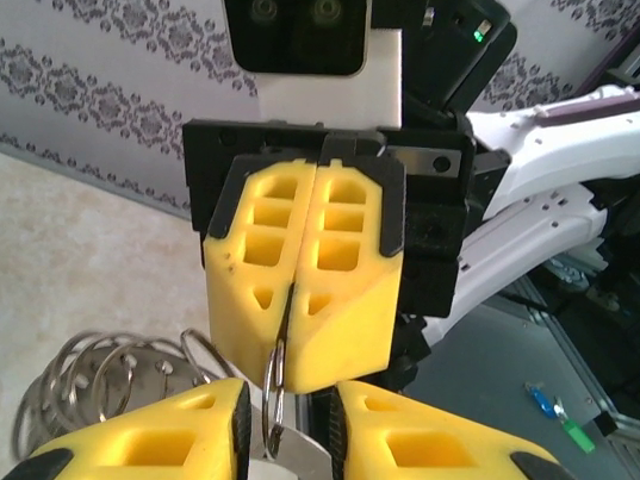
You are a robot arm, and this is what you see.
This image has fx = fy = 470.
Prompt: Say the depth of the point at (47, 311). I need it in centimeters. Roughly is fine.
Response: 43 cm

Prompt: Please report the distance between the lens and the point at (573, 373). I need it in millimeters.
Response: 833 mm

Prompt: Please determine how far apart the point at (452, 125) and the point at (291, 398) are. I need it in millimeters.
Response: 349 mm

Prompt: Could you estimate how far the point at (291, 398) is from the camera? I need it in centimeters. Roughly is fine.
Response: 49 cm

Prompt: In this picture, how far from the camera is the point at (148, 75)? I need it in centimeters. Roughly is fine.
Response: 61 cm

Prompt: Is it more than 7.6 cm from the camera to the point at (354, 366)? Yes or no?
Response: Yes

